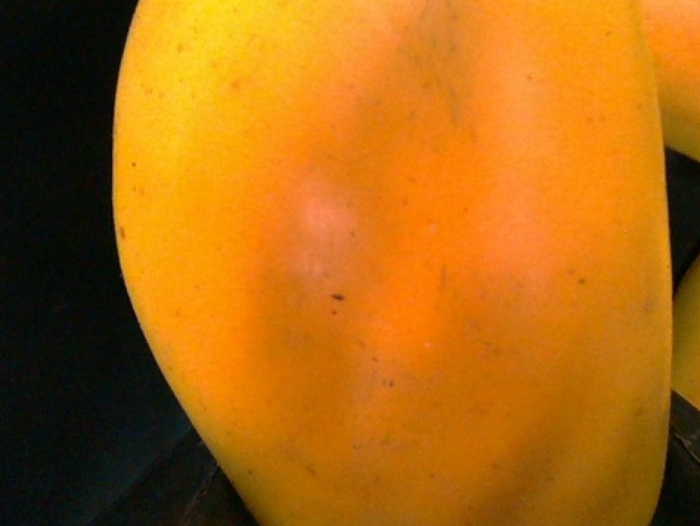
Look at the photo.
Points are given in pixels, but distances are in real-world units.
The distance separating pixel (564, 251) and pixel (470, 359) is roughly 0.6 inches.
The segment joining pixel (660, 232) and pixel (257, 144) has a length of 1.8 inches.
Measured from the camera, pixel (579, 206) is 2.3 inches away.
Pixel (564, 251) has a depth from the camera of 2.3 inches.
